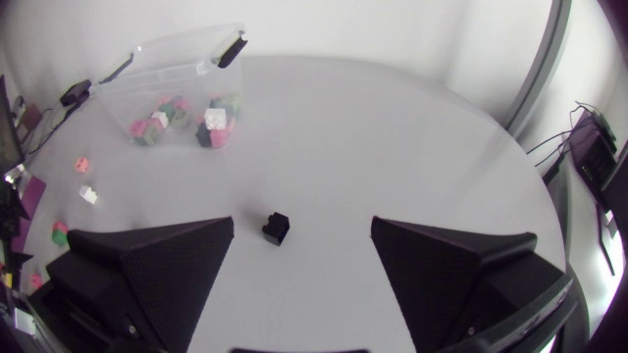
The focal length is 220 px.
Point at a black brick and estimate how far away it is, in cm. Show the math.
Pixel: (277, 227)
Edges: (269, 240), (283, 214)
Size in pixels = √((283 - 269)² + (240 - 214)²) = 30 px
Real size ≈ 3.7 cm
Depth = focal length × real size / size in pixels = 220 × 3.7 / 30 = 27.1 cm
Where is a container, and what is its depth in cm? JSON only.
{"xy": [147, 59], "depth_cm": 36.9}
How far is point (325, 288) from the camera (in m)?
0.239
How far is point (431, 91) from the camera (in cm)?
51.8
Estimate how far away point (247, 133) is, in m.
0.403
